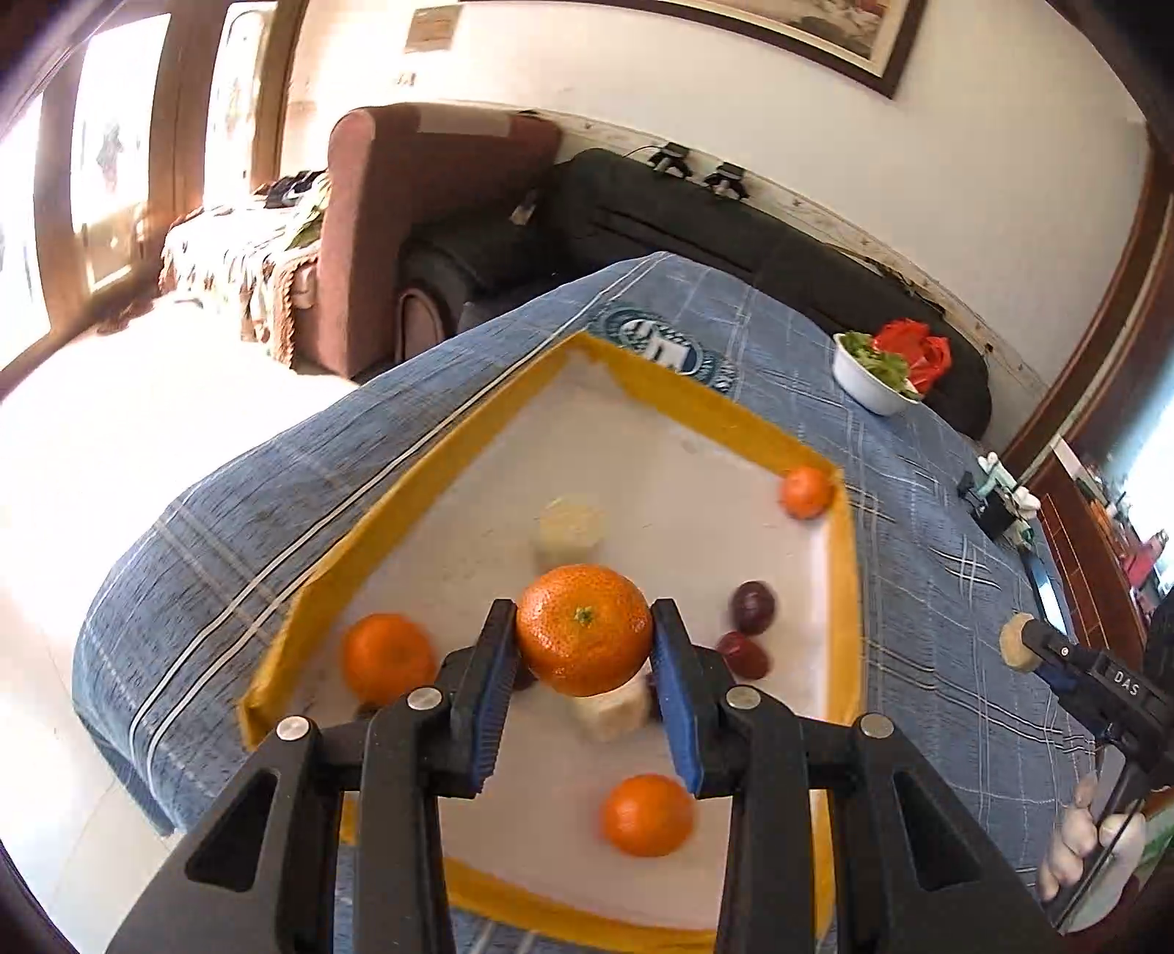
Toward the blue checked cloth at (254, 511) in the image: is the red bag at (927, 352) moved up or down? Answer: down
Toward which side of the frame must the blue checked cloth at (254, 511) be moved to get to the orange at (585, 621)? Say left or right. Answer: right
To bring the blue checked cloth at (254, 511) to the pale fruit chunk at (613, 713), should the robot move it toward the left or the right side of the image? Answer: right
